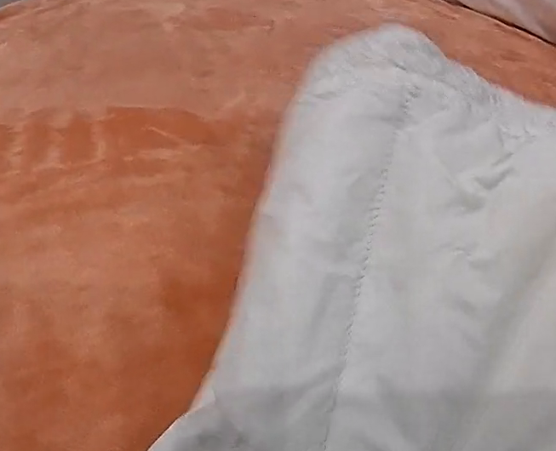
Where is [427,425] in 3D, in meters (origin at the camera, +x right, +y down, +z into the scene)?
(0.032, 0.041, 0.102)

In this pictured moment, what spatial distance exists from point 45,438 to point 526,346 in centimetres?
11.7

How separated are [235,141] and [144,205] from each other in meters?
0.060

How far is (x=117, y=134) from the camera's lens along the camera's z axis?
0.739 feet

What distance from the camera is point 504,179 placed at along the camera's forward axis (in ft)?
0.430

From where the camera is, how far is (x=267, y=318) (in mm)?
109

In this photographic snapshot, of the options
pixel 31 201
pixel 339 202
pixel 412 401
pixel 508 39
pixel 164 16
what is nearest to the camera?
pixel 412 401

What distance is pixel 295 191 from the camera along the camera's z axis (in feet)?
0.409

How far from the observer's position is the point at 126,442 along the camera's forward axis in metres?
0.115

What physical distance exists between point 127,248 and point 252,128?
0.317ft

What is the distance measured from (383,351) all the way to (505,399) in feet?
0.101

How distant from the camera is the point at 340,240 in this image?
11.9cm

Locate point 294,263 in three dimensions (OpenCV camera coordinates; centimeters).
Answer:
(0.3, 0.8, 11.4)

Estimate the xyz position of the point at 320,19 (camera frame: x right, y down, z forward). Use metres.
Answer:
(0.036, -0.172, 0.412)

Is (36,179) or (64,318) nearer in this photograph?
(64,318)

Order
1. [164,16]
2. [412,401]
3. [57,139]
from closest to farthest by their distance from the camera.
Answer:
[412,401]
[57,139]
[164,16]

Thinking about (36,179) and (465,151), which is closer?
(465,151)

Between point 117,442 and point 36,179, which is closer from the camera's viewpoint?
point 117,442

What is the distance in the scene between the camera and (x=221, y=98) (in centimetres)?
26.5

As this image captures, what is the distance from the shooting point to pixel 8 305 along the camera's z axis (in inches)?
5.63

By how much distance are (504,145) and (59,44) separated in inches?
11.07

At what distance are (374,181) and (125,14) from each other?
31.4 centimetres

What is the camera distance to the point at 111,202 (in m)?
0.186
